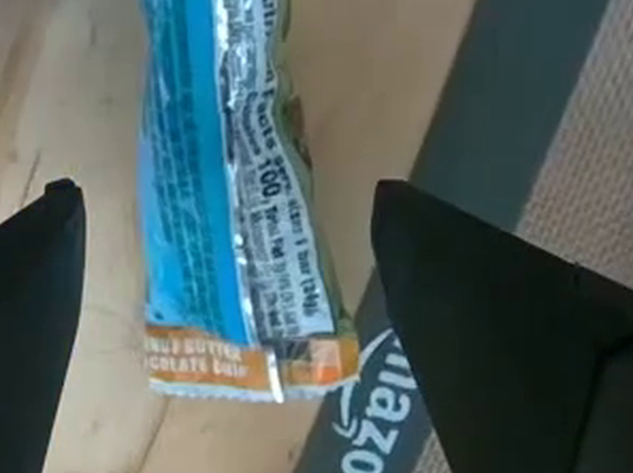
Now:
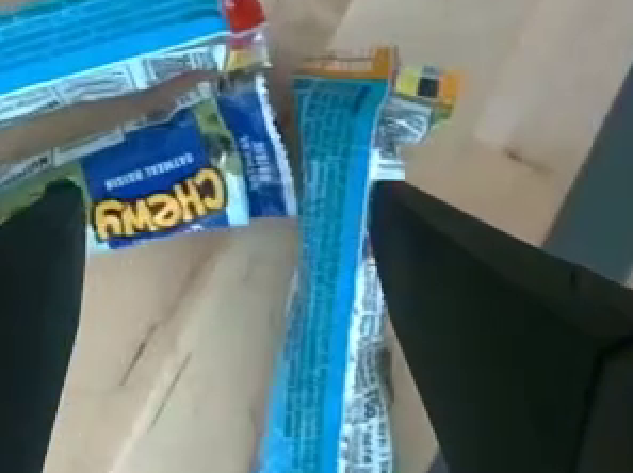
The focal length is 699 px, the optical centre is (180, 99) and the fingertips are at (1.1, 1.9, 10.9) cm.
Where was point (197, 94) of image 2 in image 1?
out of view
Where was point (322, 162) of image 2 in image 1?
out of view
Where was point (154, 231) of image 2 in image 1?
out of view
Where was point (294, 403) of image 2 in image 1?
[170, 207]
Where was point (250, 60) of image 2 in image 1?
out of view
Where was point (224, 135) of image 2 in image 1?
out of view
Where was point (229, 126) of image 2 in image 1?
out of view
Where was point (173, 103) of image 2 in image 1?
out of view
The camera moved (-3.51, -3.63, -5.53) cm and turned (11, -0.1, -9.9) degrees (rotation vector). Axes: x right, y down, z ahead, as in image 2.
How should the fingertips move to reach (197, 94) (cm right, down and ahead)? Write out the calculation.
In image 1: out of view, so can't triangulate
Depth by eye ≈ 17.7 cm
Right of the camera = (x - centre x) · depth / focal length = (197 - 180) · 17.7 / 699 = 0.4 cm
Down from the camera = (y - centre y) · depth / focal length = (94 - 99) · 17.7 / 699 = -0.1 cm
Offset = (right, down, depth) - fingertips = (0.4, -0.1, 17.7) - (1.1, 1.9, 10.9) = (-0.7, -2.0, 6.8) cm
Between the fingers? no
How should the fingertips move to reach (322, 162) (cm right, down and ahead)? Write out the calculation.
In image 1: out of view, so can't triangulate
Depth by eye ≈ 16.7 cm
Right of the camera = (x - centre x) · depth / focal length = (322 - 180) · 16.7 / 699 = 3.4 cm
Down from the camera = (y - centre y) · depth / focal length = (162 - 99) · 16.7 / 699 = 1.5 cm
Offset = (right, down, depth) - fingertips = (3.4, 1.5, 16.7) - (1.1, 1.9, 10.9) = (2.3, -0.4, 5.8) cm
Between the fingers? no
